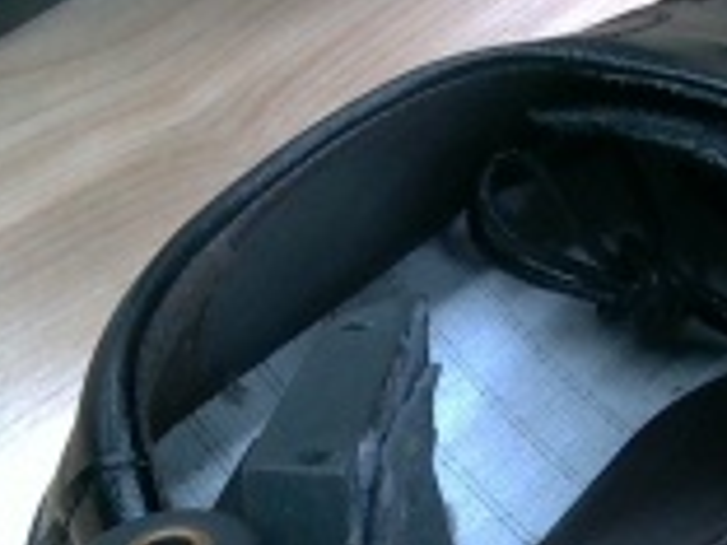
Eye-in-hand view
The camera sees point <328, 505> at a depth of 7.4cm.
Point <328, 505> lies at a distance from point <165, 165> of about 16.9cm.
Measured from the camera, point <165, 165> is 23.4cm away.
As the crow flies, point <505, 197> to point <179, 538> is 14.7cm.
